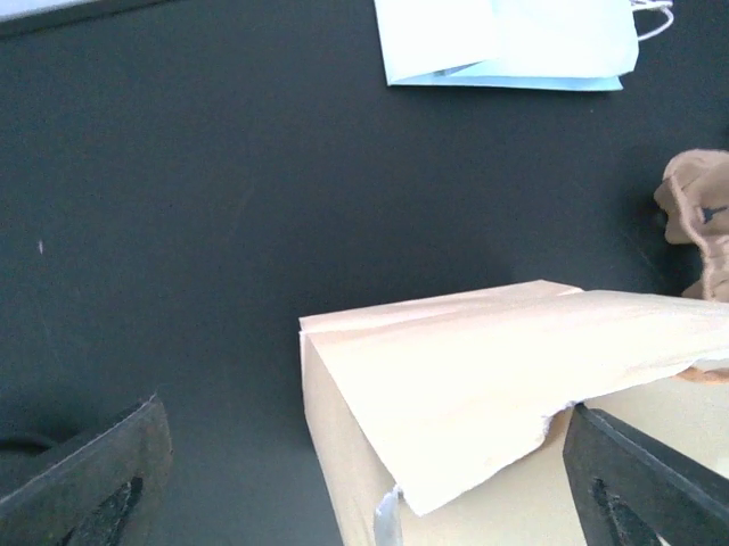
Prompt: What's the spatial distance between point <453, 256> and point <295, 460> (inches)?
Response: 8.6 inches.

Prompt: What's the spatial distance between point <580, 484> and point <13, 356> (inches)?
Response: 15.0 inches.

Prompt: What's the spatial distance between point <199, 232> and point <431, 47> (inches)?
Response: 11.0 inches.

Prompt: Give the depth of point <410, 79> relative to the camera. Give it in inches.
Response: 17.1 inches.

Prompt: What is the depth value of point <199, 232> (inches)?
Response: 14.6 inches.

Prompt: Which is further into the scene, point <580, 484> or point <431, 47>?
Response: Point <431, 47>.

